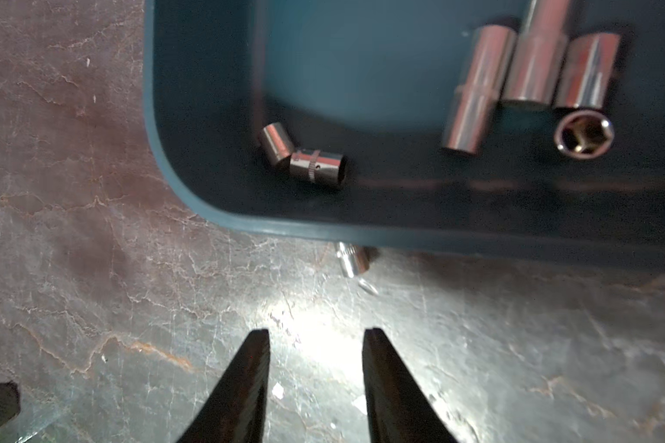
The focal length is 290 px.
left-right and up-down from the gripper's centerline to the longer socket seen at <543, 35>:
3.4 inches right, 3.3 inches up
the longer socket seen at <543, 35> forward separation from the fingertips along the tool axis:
2.3 inches
